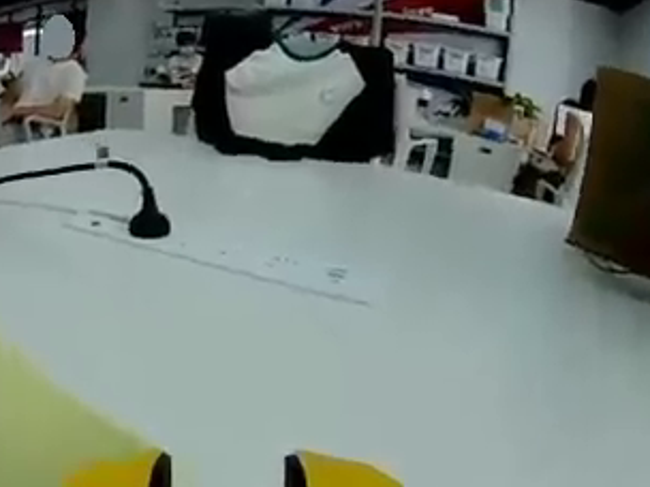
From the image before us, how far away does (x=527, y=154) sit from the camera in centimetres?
252.6

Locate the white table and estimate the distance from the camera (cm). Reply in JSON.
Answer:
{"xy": [450, 383], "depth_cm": 24.0}

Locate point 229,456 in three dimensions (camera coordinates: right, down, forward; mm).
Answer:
(-36, 87, 167)

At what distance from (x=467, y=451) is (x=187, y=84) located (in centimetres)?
446.5

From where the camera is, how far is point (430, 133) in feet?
8.81

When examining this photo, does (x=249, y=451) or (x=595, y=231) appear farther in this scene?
(x=595, y=231)

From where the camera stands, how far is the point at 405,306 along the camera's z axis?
324mm

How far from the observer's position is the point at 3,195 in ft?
1.40

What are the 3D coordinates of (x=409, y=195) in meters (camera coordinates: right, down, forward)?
(0.129, -0.072, 0.675)

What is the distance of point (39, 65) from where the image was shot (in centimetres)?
200.0

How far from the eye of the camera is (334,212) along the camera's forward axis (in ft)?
1.73

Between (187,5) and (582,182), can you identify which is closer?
(582,182)

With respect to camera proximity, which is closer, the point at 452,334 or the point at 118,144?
the point at 452,334

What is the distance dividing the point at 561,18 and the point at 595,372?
5.20m

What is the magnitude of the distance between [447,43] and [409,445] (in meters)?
5.02

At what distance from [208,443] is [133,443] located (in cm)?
3.1

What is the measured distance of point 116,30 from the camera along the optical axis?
5.43m

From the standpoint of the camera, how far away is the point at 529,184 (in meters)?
2.49
